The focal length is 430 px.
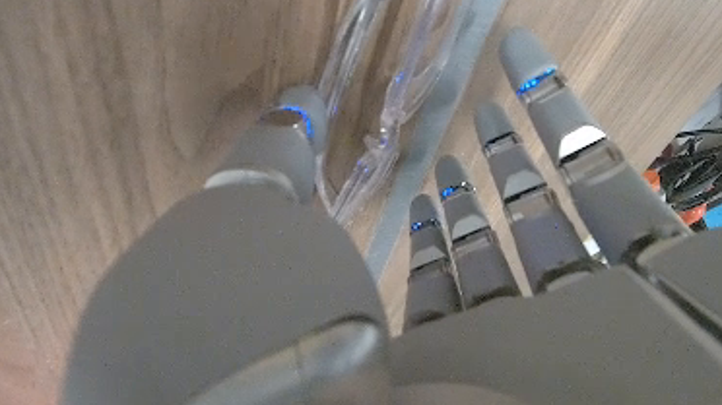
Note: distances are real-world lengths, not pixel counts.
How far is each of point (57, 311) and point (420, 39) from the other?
0.547 ft

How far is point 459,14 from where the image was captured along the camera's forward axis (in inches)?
6.07

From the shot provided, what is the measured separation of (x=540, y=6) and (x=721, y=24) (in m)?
0.163

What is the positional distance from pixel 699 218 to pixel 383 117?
1.418 m

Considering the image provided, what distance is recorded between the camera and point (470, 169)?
0.747ft

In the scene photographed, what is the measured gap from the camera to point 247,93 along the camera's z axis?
0.142 m

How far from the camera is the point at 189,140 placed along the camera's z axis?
0.146 metres

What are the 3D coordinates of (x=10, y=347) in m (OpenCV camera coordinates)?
(-0.134, 0.051, 0.179)

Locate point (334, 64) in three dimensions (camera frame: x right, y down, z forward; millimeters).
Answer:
(-8, -44, 148)

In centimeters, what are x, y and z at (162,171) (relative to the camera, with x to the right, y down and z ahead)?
(-6.6, -1.0, 15.0)

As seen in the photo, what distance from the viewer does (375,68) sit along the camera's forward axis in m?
0.156

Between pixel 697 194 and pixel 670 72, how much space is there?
0.969 metres

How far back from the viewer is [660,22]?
21.2 cm

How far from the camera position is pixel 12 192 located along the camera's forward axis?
134mm

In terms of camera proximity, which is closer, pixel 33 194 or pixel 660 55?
pixel 33 194

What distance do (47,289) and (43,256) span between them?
1.8cm

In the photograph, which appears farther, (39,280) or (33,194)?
(39,280)

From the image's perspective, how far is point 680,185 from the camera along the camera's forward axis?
0.825 meters

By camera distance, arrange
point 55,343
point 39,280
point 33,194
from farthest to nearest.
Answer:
point 55,343 > point 39,280 > point 33,194

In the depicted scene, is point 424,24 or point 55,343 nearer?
point 424,24

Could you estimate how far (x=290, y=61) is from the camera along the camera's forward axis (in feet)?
0.460

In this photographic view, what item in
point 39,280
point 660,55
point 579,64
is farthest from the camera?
point 660,55

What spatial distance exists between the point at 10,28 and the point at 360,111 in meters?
0.101
